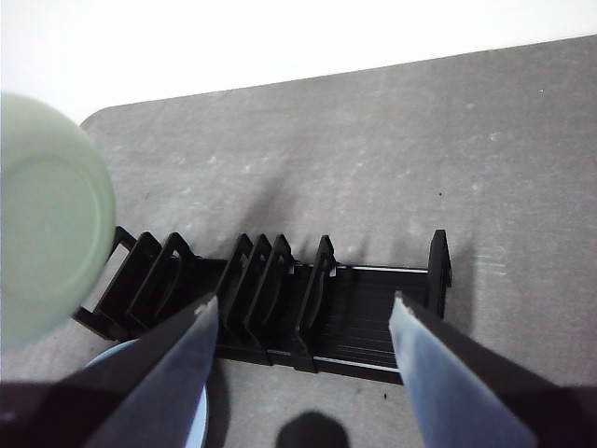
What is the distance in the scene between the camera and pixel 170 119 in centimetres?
83.2

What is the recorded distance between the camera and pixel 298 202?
56.8 centimetres

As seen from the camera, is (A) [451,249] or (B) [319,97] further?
(B) [319,97]

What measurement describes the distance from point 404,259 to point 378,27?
1.328ft

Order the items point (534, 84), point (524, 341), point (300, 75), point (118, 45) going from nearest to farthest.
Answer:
point (524, 341), point (534, 84), point (300, 75), point (118, 45)

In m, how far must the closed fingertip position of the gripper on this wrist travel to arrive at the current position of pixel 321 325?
0.299

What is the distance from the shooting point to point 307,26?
27.30 inches

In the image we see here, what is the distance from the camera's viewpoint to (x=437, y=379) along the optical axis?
8.2 centimetres

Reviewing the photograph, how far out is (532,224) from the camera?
43.2 centimetres

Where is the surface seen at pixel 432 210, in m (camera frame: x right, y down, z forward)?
(0.146, -0.014, 0.485)

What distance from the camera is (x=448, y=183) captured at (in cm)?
50.3

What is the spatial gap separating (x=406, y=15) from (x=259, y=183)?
1.106 ft

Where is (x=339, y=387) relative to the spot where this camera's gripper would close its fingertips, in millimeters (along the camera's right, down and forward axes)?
(31, 127, 257)

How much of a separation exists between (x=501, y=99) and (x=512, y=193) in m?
0.168

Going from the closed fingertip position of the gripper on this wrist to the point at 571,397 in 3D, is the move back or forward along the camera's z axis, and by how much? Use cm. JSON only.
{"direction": "back", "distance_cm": 7.5}

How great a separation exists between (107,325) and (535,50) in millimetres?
679

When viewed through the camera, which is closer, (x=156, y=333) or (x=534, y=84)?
(x=156, y=333)

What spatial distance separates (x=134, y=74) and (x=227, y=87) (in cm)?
20.3

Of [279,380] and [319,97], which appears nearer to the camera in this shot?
[279,380]

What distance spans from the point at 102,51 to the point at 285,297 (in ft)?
2.282

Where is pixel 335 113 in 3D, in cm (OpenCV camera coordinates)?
(4.6, -17.3, 66.6)

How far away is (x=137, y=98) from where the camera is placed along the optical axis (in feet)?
3.036

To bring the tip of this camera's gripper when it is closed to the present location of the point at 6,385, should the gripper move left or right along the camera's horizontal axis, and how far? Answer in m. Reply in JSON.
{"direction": "left", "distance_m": 0.040}

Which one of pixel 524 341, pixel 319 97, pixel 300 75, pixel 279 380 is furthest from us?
pixel 300 75

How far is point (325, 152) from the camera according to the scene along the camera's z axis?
24.16 inches

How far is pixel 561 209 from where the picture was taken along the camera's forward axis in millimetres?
432

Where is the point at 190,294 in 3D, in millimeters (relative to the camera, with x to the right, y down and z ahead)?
(-139, 86, 507)
